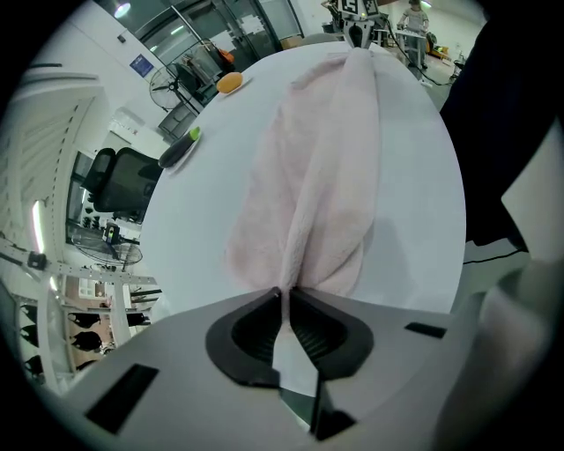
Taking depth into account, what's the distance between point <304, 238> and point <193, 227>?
171 mm
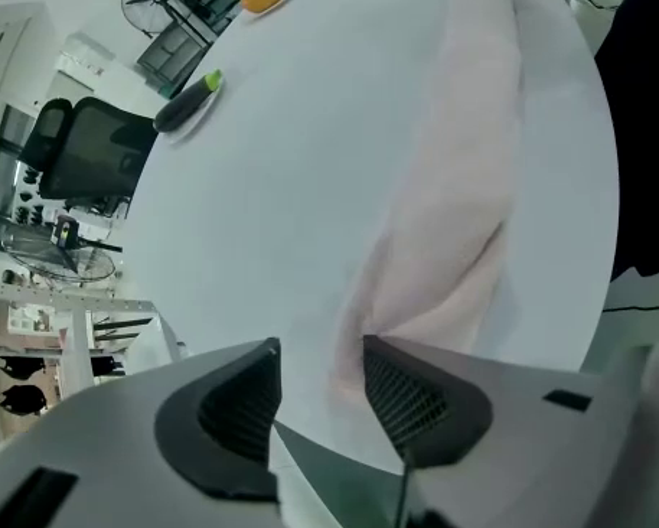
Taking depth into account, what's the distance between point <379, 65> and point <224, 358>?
255 mm
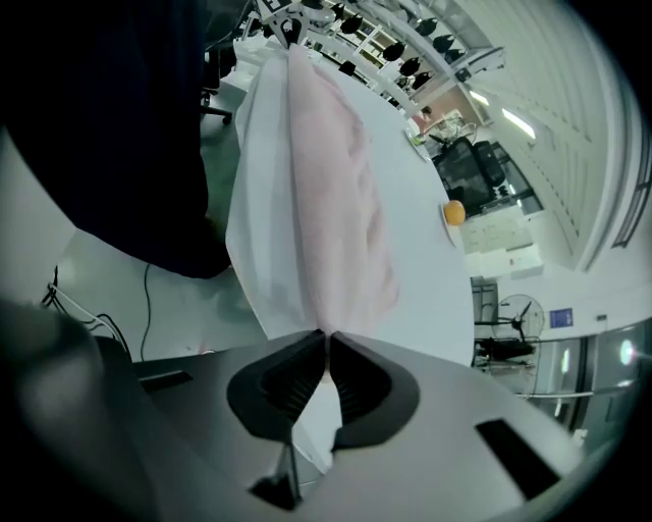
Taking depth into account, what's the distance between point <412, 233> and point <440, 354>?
263 mm
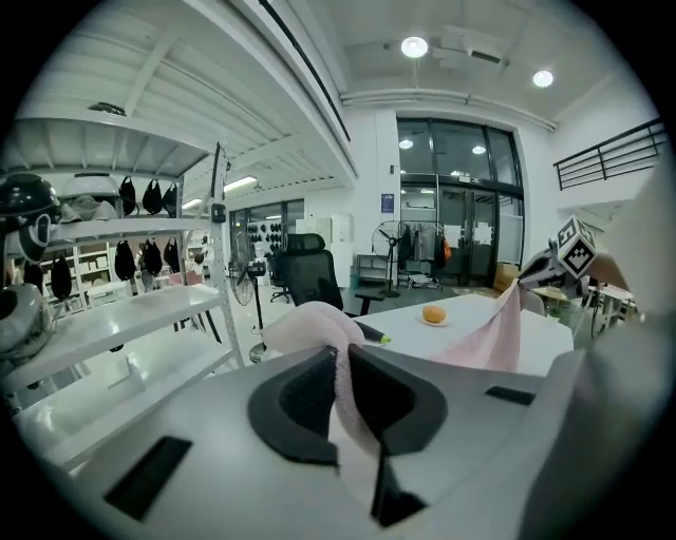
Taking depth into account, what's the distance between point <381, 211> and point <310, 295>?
2993 mm
